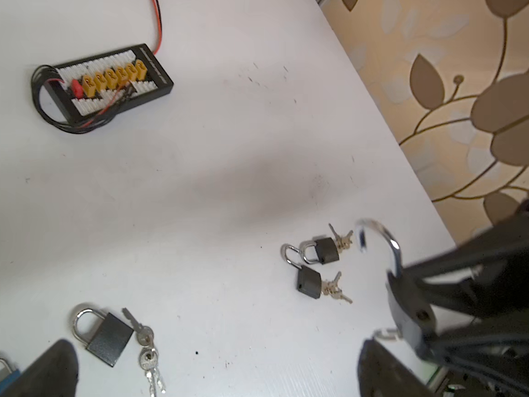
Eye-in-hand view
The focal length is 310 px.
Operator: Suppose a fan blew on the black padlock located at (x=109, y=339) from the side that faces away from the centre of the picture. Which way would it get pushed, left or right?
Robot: right
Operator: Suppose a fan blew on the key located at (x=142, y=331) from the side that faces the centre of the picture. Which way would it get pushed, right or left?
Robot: left
